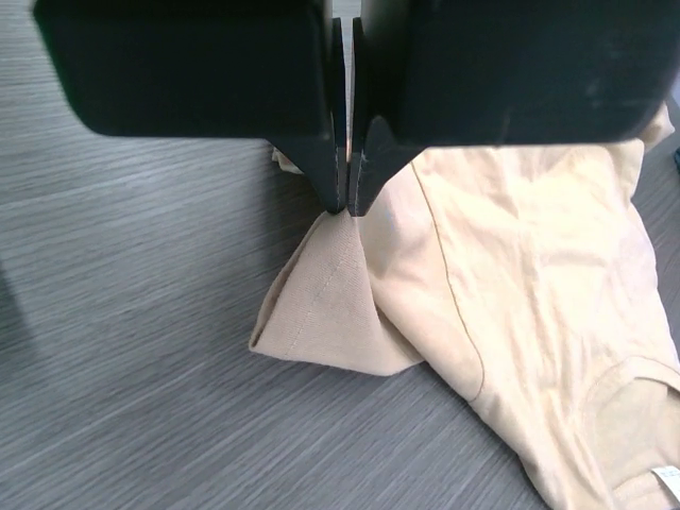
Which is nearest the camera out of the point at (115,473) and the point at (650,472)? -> the point at (115,473)
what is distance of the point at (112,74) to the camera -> 3.1 cm
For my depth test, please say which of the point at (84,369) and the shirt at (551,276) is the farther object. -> the shirt at (551,276)
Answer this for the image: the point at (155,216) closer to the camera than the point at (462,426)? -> yes
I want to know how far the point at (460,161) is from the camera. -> 30.5 cm
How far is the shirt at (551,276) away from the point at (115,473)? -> 28.6 cm
